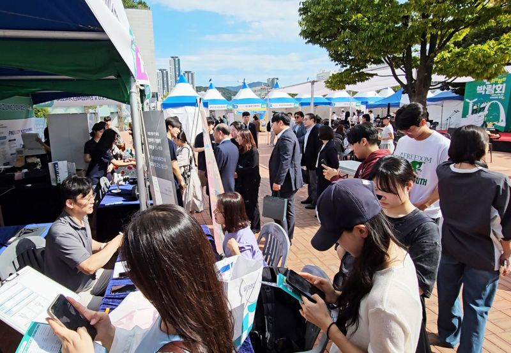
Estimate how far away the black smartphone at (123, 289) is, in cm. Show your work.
Edge pixels: (111, 289), (136, 288)
Physical span across the line of sight ≈ 17.5 cm
Apparent span = √((136 - 111)² + (289 - 288)²) = 25 px
Focal length ≈ 310 px
Depth = focal length × physical span / apparent span = 310 × 17.5 / 25 = 217.0 cm
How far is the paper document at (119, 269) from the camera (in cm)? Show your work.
Edge pixels: (120, 261), (120, 278)
Physical span across the line of sight ≈ 13.8 cm
Apparent span = 278 - 261 = 17 px
Depth = focal length × physical span / apparent span = 310 × 13.8 / 17 = 251.6 cm
